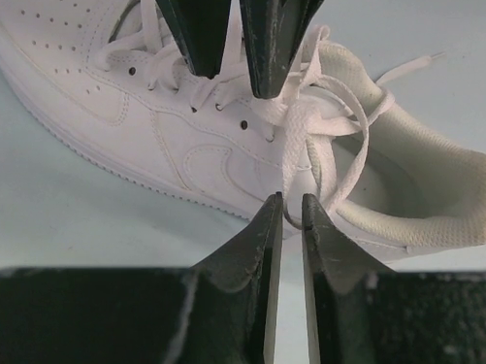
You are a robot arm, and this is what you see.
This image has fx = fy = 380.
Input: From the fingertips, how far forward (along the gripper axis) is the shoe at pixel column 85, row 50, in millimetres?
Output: Around 75 millimetres to go.
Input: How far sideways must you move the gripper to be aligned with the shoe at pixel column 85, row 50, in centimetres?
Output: About 9.9 centimetres to the left, I think.
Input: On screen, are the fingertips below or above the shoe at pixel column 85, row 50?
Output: The fingertips appear below the shoe at pixel column 85, row 50 in the picture.
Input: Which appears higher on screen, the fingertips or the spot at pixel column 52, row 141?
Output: In the image, the spot at pixel column 52, row 141 appears higher than the fingertips.
